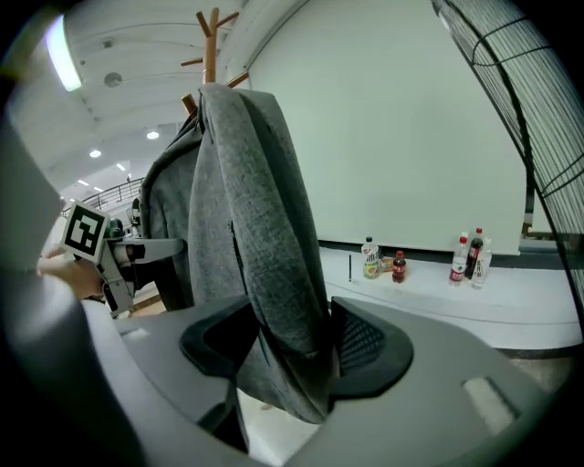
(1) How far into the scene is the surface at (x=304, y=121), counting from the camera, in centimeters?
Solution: 83.8 cm
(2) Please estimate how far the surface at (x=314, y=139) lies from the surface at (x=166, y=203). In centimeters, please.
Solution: 95.7 cm
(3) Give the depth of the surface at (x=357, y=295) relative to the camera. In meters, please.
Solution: 0.721 m
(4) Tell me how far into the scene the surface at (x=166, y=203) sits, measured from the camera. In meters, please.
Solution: 0.153 m
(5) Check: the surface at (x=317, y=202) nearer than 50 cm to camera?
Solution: No
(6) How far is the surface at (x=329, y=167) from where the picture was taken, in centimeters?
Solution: 83.5 cm
